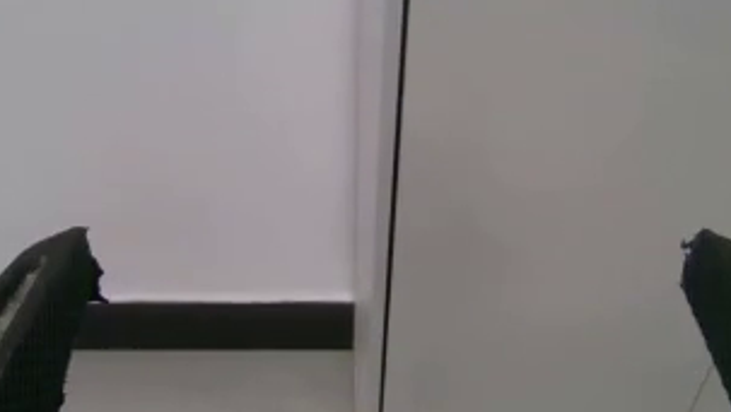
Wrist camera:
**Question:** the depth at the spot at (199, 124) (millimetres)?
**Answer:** 664 millimetres

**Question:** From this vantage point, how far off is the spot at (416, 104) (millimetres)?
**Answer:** 397 millimetres

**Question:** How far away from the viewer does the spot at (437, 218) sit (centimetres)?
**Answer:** 43.9 centimetres

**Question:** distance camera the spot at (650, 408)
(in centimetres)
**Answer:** 55.8 centimetres

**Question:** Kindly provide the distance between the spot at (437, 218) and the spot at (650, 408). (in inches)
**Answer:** 9.6 inches

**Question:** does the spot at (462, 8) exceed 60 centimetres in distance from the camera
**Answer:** nope

